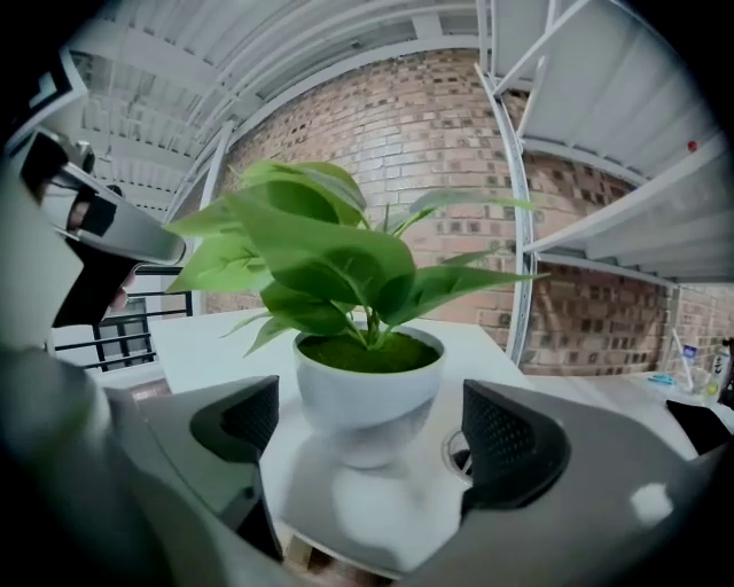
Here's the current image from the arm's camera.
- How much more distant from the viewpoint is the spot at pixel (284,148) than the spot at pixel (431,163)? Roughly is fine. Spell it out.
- twelve inches
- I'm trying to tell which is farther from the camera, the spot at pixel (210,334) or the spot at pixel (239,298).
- the spot at pixel (239,298)
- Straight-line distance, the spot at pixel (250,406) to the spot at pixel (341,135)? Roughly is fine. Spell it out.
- forty-one inches
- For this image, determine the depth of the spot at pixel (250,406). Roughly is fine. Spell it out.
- two inches
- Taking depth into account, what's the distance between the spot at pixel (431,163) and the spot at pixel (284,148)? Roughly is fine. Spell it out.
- thirty-six inches
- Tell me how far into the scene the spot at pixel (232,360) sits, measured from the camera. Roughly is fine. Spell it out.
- eight inches
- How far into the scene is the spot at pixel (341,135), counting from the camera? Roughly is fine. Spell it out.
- twenty-six inches
